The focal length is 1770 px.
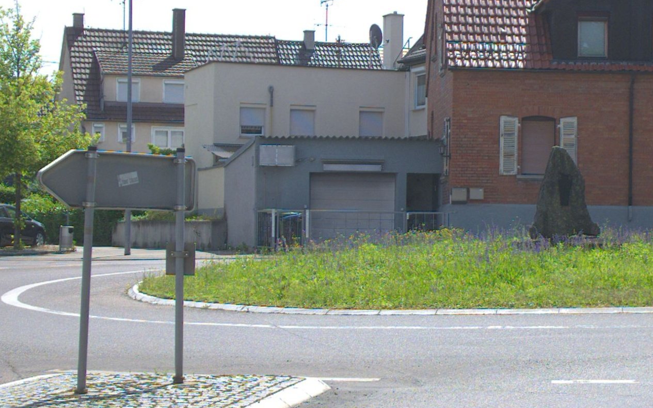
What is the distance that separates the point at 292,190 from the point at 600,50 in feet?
29.7

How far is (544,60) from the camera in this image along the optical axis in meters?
45.6

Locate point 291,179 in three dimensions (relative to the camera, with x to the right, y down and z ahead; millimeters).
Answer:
(-931, -658, 47970)

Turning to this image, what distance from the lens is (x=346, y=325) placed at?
20634 mm

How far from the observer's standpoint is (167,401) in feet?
39.7

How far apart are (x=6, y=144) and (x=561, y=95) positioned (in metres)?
16.3

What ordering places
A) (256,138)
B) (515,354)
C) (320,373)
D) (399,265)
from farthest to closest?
(256,138) > (399,265) > (515,354) > (320,373)

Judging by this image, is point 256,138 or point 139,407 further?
point 256,138

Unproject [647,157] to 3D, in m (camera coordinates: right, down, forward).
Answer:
(8.32, -1.21, 45.72)

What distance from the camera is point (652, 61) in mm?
45753

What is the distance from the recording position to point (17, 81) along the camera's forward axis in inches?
2016

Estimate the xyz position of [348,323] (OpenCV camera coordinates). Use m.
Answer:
(0.26, 1.41, 20.89)

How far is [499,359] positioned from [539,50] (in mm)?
30399

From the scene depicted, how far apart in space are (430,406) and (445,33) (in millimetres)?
40505

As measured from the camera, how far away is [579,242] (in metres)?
27.4

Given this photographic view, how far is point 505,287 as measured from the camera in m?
23.9

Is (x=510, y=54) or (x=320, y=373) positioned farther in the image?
(x=510, y=54)

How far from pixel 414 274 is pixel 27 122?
2762 centimetres

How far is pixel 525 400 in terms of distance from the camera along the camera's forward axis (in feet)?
42.2

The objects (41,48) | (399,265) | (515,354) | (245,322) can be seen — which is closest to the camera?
(515,354)

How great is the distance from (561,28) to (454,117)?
4.51 m

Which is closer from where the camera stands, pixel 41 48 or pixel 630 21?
pixel 630 21

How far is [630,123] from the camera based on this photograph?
45768 millimetres
